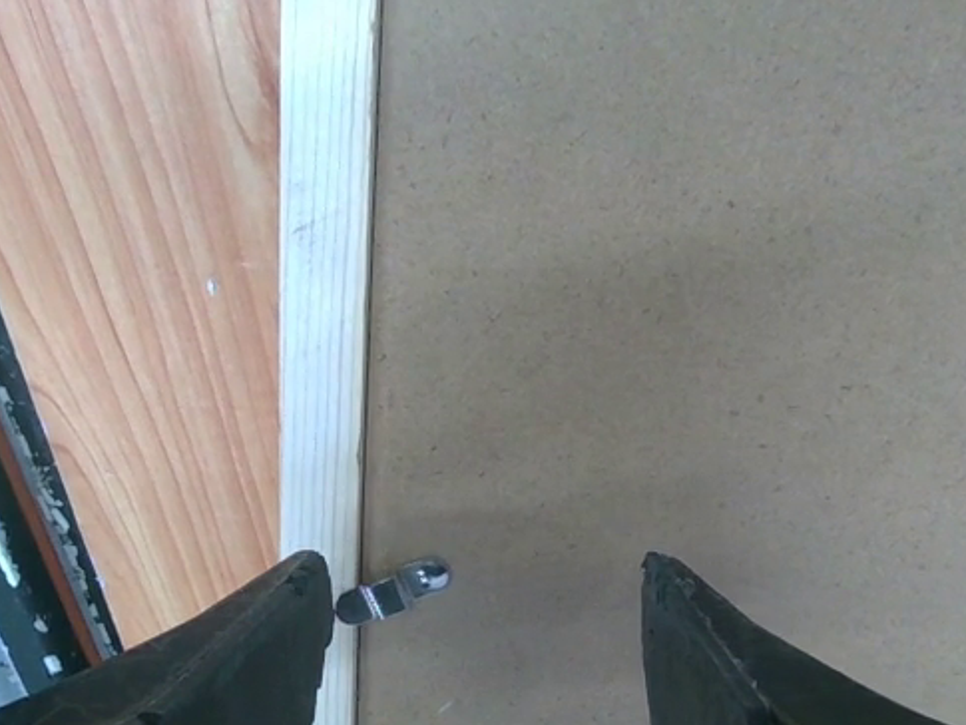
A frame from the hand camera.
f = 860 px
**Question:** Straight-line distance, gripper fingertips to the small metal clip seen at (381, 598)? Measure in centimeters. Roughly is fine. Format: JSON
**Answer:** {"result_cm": 3}

